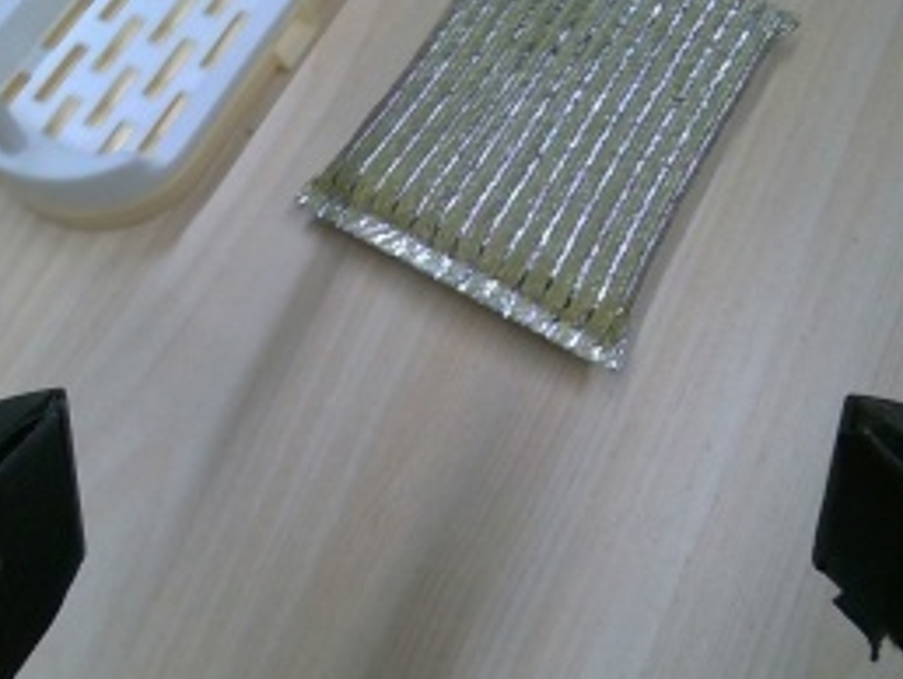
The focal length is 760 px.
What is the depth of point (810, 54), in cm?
23.2
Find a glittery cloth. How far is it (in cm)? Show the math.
Pixel: (509, 176)
Edge pixels: (425, 53), (684, 185)
Apparent span = sqrt((684 - 425)^2 + (185 - 53)^2) = 291 px
Actual span ≈ 8.5 cm
Depth = focal length * actual span / apparent span = 760 * 8.5 / 291 = 22.2 cm
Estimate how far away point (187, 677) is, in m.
0.183
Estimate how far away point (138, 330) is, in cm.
20.7
